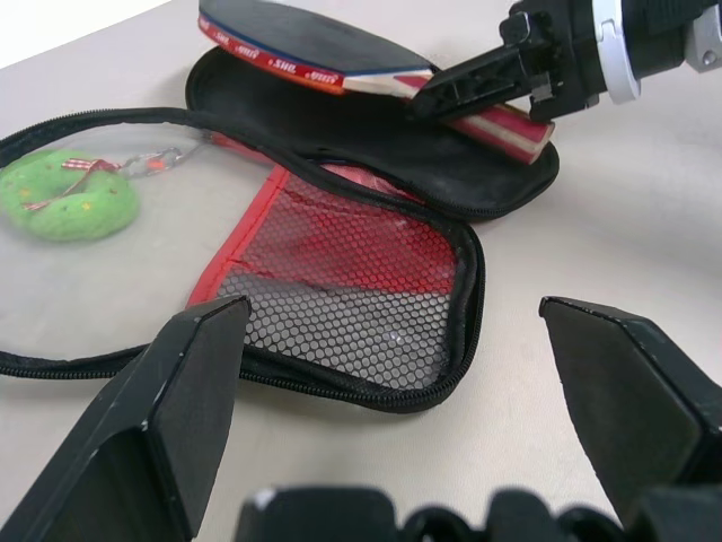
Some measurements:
depth from camera for the point at (443, 162)
Roughly is fine. Answer: Roughly 26 cm
depth from camera for the case @ (372, 281)
Roughly is fine. Answer: Roughly 21 cm
depth from camera for the point at (527, 452)
Roughly is fine. Answer: Roughly 17 cm
depth from camera for the point at (422, 217)
Roughly is fine. Answer: Roughly 23 cm
depth from camera for the point at (451, 373)
Roughly is fine. Answer: Roughly 18 cm
depth from camera for the point at (305, 271)
Roughly is fine. Answer: Roughly 21 cm
Determine whether the point at (616, 364) is positioned farther from the camera than the point at (665, 280). (yes/no) Answer: No
